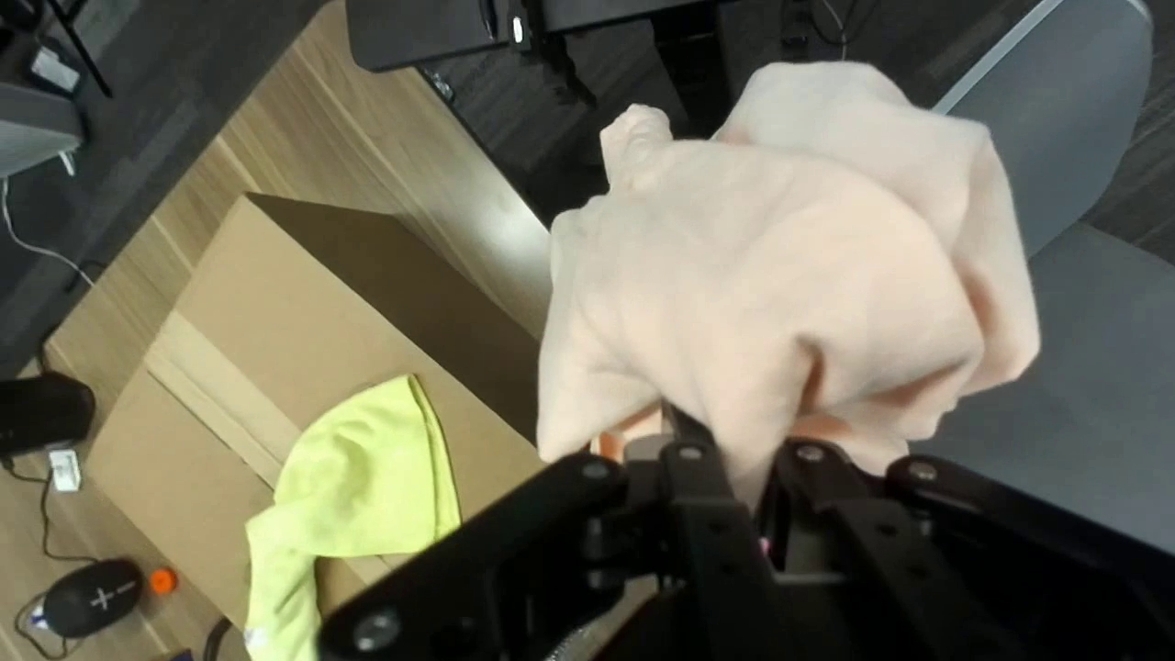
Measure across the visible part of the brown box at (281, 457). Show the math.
Physical size ≈ 43.7 cm
Endpoints: (182, 574), (447, 265)
Size in pixels = √((447 - 182)² + (574 - 265)²) = 407 px
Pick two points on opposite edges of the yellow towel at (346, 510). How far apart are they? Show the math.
Physical size ≈ 25.2 cm
Endpoints: (249, 603), (438, 424)
Size in pixels = √((438 - 249)² + (603 - 424)²) = 260 px
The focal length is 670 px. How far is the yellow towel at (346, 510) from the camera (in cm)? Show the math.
Depth = focal length × physical size / size in pixels = 670 × 25.2 / 260 = 64.9 cm
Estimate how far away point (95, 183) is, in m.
2.057
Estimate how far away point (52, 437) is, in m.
1.014
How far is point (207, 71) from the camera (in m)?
1.900
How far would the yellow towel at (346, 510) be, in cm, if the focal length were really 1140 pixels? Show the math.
Depth = focal length × physical size / size in pixels = 1140 × 25.2 / 260 = 110.5 cm
